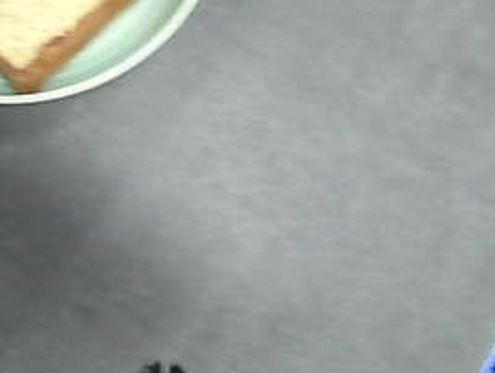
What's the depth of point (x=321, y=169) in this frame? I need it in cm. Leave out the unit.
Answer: 39.7
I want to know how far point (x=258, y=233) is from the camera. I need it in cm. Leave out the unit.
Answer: 38.5
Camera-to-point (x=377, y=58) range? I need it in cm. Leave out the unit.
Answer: 41.7
